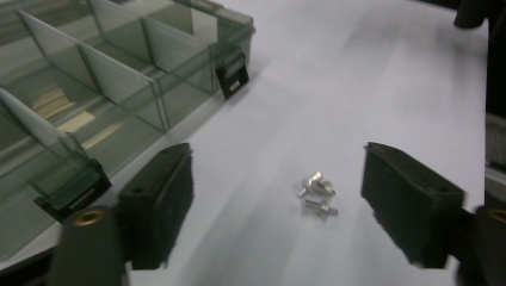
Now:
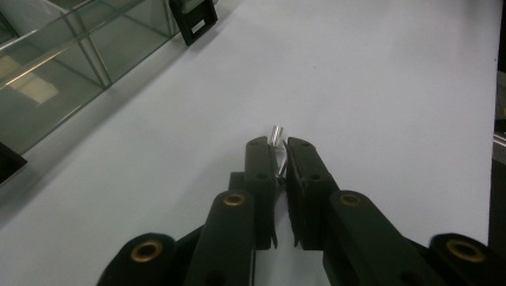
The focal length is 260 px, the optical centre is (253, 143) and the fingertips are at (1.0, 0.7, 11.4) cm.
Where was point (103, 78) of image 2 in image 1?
[165, 125]
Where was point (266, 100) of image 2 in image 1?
[291, 143]
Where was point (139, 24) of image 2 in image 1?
[191, 85]
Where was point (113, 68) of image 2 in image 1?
[172, 118]
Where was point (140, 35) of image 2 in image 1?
[192, 93]
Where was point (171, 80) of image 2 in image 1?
[213, 127]
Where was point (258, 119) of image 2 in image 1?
[285, 158]
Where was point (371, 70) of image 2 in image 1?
[376, 119]
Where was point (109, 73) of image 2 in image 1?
[170, 122]
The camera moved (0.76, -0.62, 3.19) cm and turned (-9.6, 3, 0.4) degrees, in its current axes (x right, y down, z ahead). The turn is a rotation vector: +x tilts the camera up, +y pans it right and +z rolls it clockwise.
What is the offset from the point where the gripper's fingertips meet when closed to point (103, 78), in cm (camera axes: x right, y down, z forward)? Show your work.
Same point in image 1: (165, 125)
Lens distortion: small
With the camera's turn undone = (165, 125) rotated by (9.6, -3, -0.4) degrees = (147, 80)
Shift in x = 147 − 103 = 44 px
Pixels from centre = 147 − 253 = -106 px
Depth = (focal length × move right − pixels from centre × move ahead) ÷ shift = (260 × 0.76 − (-106) × 3.19) ÷ 44 = (197.6 − (-338.14)) ÷ 44 = 535.74 ÷ 44 = 12.2 cm
Right of the camera = (x − centre x) × depth ÷ focal length = (103 − 253) × 12.2 ÷ 260 = -7.0 cm
Down from the camera = (y − centre y) × depth ÷ focal length = (78 − 143) × 12.2 ÷ 260 = -3.0 cm
From the fingertips = (right, down, depth) − fingertips = (-7.0, -3.0, 12.2) − (1.0, 0.7, 11.4) = (-8.0, -3.7, 0.8) cm
Between the fingers? no
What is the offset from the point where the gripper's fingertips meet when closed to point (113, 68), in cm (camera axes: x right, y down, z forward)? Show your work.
Same point in image 1: (172, 118)
Lens distortion: small
With the camera's turn undone = (172, 118) rotated by (9.6, -3, -0.4) degrees = (154, 73)
Shift in x = 154 − 113 = 41 px
Pixels from centre = 154 − 253 = -99 px
Depth = (focal length × move right − pixels from centre × move ahead) ÷ shift = (260 × 0.76 − (-99) × 3.19) ÷ 41 = (197.6 − (-315.81)) ÷ 41 = 513.41 ÷ 41 = 12.5 cm
Right of the camera = (x − centre x) × depth ÷ focal length = (113 − 253) × 12.5 ÷ 260 = -6.7 cm
Down from the camera = (y − centre y) × depth ÷ focal length = (68 − 143) × 12.5 ÷ 260 = -3.6 cm
From the fingertips = (right, down, depth) − fingertips = (-6.7, -3.6, 12.5) − (1.0, 0.7, 11.4) = (-7.7, -4.3, 1.1) cm
Between the fingers? no
